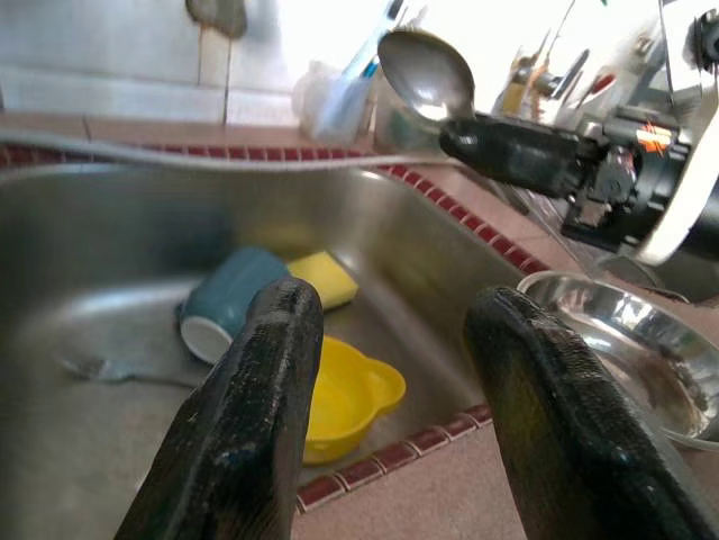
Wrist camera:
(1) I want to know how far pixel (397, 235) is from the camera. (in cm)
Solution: 50.8
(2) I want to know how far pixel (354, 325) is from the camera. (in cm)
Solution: 50.4
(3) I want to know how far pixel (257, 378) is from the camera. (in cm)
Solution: 6.5
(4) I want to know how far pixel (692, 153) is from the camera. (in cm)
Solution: 18.1
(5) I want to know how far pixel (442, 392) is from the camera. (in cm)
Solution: 44.0
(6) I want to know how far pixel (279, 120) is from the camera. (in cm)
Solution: 51.1
